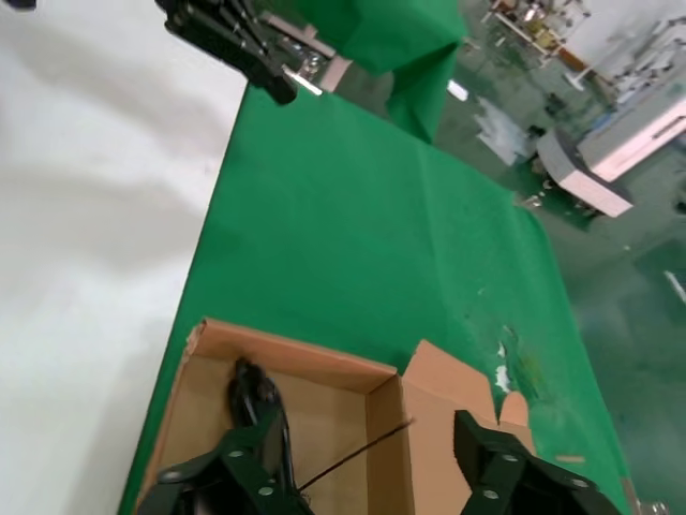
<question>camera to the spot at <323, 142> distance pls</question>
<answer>580 mm</answer>
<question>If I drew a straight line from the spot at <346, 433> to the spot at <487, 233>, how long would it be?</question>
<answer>432 mm</answer>
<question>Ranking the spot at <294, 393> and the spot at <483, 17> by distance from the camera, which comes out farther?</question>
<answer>the spot at <483, 17></answer>
